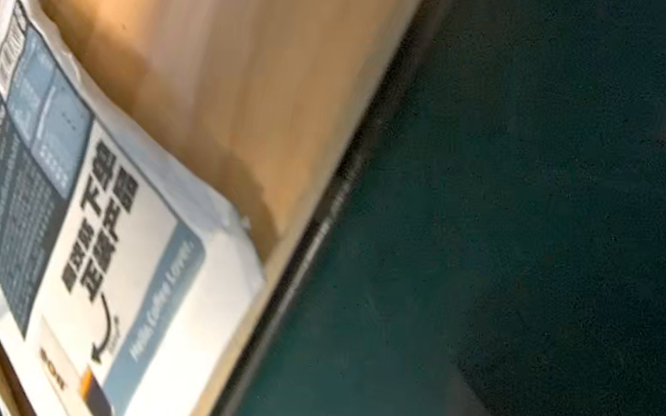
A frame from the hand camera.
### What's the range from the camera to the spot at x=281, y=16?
10.5 centimeters or so.

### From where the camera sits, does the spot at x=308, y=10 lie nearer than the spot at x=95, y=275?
yep

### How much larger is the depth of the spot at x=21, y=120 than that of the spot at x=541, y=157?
My estimate is 4.6 centimeters.

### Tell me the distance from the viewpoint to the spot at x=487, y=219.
Depth: 10.4 centimeters.

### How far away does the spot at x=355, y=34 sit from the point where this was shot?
That's 9.7 centimeters.

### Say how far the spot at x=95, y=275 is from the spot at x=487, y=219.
That's roughly 8.5 centimeters.

